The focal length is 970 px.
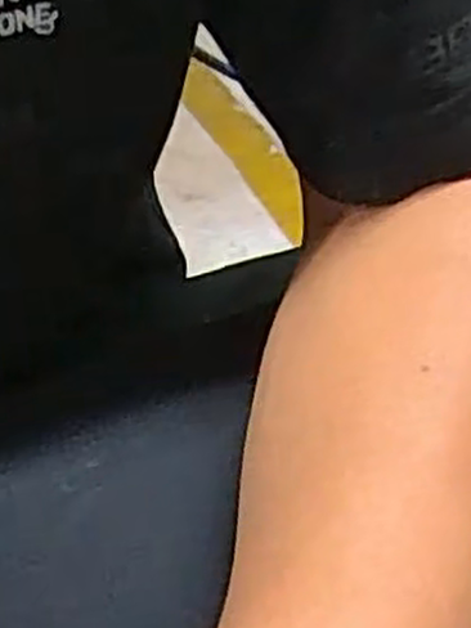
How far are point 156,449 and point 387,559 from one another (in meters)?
0.119

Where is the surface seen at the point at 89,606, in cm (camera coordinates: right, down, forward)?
(-4.1, 8.1, 26.1)

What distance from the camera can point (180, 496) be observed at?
286 millimetres

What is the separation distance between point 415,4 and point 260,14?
37 millimetres

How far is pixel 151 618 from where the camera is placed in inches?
10.07

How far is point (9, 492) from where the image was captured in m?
0.292

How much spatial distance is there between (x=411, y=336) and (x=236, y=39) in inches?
3.42

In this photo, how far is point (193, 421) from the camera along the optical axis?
0.306 m

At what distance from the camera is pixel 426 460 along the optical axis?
0.215 metres

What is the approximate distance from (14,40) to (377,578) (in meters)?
0.137

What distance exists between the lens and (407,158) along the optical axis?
0.855 feet

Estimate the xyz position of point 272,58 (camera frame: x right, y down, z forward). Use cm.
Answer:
(0.9, -6.3, 25.7)

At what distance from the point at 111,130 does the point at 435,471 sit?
0.126m

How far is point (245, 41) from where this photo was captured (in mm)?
256

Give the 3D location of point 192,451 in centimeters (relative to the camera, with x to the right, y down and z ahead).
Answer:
(-1.3, 4.3, 29.8)

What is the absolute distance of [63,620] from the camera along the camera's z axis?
0.846ft

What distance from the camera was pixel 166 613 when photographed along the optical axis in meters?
0.256
